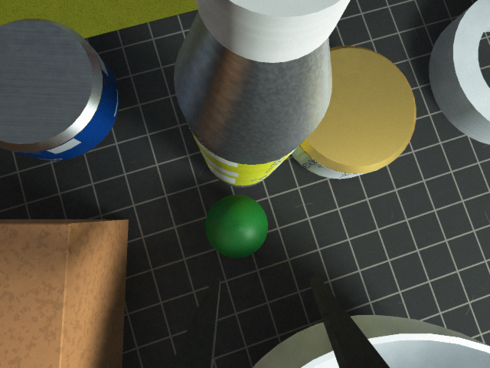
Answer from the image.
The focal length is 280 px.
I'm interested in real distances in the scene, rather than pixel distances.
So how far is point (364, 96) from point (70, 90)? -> 18.0cm.
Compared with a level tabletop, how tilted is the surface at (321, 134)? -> 0 degrees.
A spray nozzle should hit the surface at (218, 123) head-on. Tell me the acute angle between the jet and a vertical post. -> 68 degrees.
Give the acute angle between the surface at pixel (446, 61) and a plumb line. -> 0 degrees.
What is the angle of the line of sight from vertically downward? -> 7 degrees.
